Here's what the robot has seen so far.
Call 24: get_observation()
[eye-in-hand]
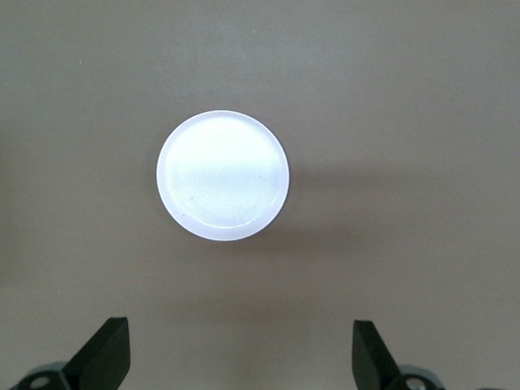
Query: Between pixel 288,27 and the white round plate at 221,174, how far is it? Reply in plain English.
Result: The vector from the white round plate at 221,174 to pixel 288,27 has a length of 22.0 cm.
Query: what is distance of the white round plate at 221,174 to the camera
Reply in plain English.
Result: Looking through the camera, the white round plate at 221,174 is about 54.5 cm away.
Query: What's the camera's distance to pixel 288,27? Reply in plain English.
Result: The distance from the camera to pixel 288,27 is 50.4 cm.
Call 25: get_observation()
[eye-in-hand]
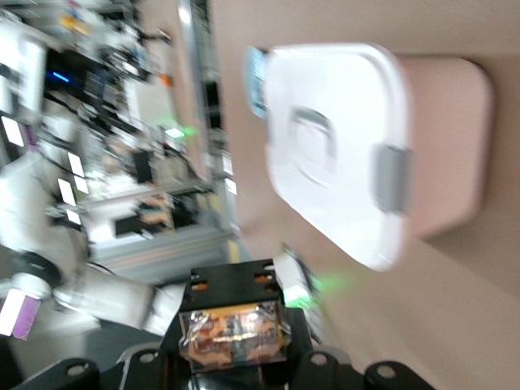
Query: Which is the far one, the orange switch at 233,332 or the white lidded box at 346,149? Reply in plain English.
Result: In this photo, of the orange switch at 233,332 and the white lidded box at 346,149, the more distant one is the white lidded box.
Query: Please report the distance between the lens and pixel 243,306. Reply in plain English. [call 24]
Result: The range from the camera to pixel 243,306 is 59.0 cm.
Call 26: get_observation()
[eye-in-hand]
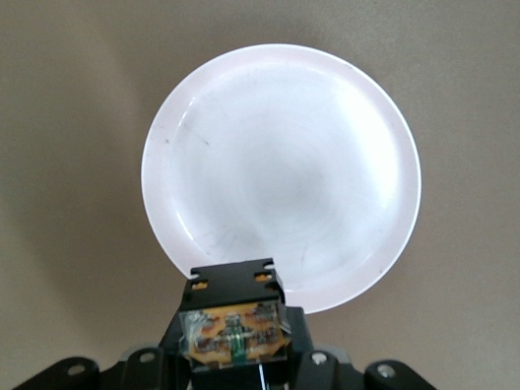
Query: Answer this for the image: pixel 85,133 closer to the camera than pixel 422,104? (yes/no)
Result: no
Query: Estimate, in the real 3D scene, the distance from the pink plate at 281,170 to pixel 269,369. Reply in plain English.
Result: The real-world distance between the pink plate at 281,170 and pixel 269,369 is approximately 15.1 cm.
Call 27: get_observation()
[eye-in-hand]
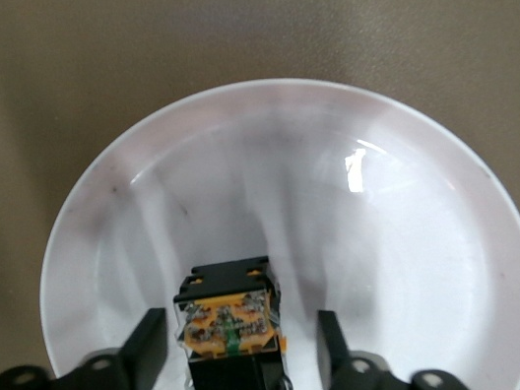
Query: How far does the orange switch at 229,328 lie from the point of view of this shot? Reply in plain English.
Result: The camera is separated from the orange switch at 229,328 by 13.3 cm.
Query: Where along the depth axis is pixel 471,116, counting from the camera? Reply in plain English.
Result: The camera depth at pixel 471,116 is 13.7 cm.
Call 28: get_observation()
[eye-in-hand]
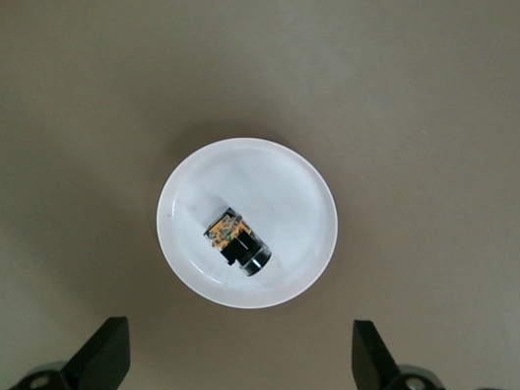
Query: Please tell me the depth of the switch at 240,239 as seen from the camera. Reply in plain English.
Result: The distance from the camera to the switch at 240,239 is 38.0 cm.
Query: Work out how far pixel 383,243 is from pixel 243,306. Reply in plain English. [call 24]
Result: A straight line from pixel 383,243 to pixel 243,306 would be 23.2 cm long.
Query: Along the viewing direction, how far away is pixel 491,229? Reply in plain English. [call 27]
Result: The z-distance from the camera to pixel 491,229 is 13.5 cm.
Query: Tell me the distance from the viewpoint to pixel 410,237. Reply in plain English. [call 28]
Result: In camera coordinates, pixel 410,237 has a depth of 39.8 cm.
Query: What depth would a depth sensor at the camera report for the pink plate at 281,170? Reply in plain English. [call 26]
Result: The z-distance from the camera to the pink plate at 281,170 is 26.0 cm.
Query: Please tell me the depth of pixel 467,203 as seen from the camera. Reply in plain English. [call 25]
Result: The camera sees pixel 467,203 at a depth of 42.1 cm.
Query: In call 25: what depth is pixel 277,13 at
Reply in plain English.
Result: Seen from the camera, pixel 277,13 lies at a depth of 86.4 cm.
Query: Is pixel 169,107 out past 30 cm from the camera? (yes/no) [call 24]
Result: yes
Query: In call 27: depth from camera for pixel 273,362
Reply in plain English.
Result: Looking through the camera, pixel 273,362 is about 13.6 cm away.
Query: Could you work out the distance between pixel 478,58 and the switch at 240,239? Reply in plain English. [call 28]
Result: A string stretched from pixel 478,58 to the switch at 240,239 would measure 28.5 cm.
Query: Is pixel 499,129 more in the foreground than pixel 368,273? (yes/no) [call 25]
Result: yes
